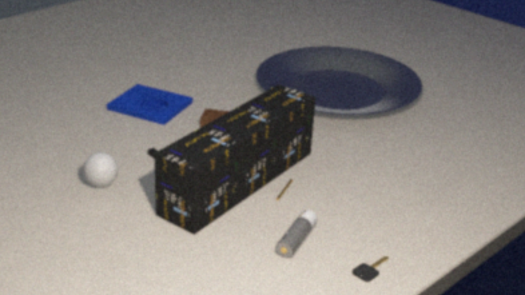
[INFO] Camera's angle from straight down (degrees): 61
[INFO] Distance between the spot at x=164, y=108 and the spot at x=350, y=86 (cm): 30.4
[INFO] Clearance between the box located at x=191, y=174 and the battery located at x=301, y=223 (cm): 7.7
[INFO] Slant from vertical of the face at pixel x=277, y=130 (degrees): 1
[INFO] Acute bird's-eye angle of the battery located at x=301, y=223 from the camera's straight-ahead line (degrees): 24
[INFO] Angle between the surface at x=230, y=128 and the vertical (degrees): 90
